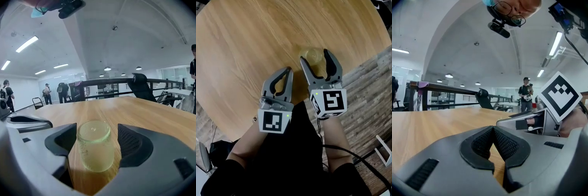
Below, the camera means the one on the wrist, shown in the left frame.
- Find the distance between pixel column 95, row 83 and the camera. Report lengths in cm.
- 85.0 cm.
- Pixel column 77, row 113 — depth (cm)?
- 39.8 cm.
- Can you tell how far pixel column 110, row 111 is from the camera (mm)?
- 379 mm.
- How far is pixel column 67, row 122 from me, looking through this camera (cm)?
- 27.9 cm.
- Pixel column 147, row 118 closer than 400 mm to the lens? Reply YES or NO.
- YES.
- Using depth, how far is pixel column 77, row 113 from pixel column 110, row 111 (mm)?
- 230 mm.
